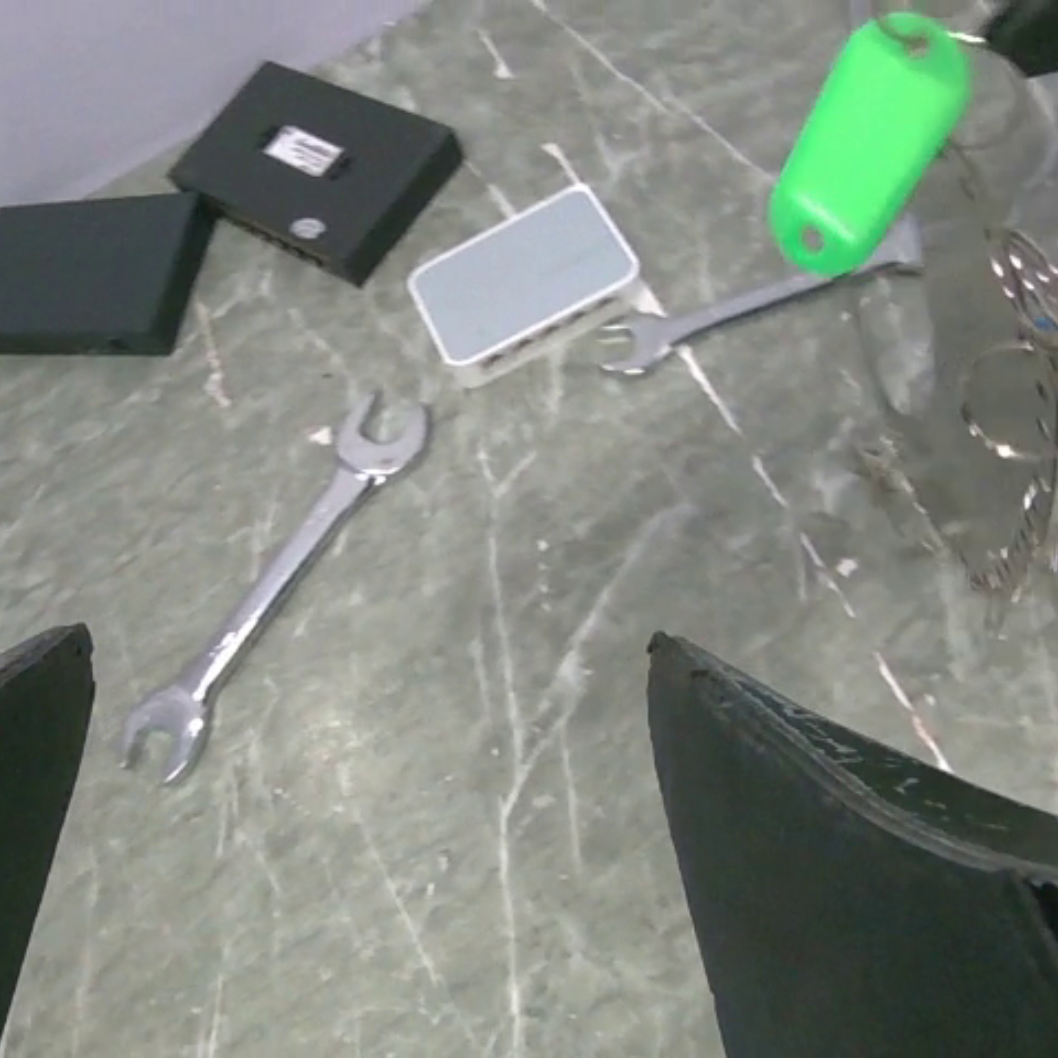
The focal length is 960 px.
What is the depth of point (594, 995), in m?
0.359
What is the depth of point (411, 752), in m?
0.419
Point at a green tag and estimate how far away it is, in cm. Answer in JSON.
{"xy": [869, 137], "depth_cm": 15.6}
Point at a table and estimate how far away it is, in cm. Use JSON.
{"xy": [534, 838], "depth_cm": 38.9}
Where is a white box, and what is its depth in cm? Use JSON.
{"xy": [523, 272], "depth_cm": 47.4}
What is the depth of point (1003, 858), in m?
0.065
